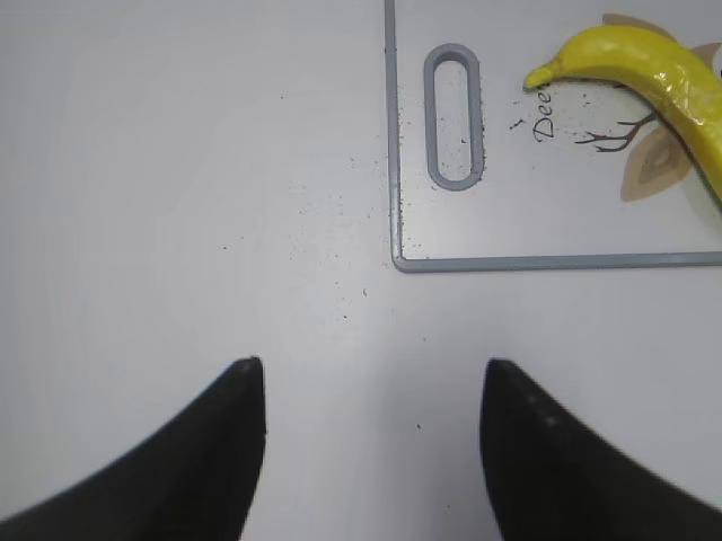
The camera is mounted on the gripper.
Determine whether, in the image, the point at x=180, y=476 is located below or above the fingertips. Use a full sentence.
In the image, the point at x=180, y=476 is below the fingertips.
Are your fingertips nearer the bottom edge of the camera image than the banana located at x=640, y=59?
Yes.
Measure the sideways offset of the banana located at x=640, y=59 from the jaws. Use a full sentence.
To line the gripper up with the banana located at x=640, y=59, it needs to move 17.6 centimeters right.
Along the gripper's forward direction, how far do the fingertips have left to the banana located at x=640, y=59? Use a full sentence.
The axial distance from the jaws to the banana located at x=640, y=59 is 28.5 centimeters.
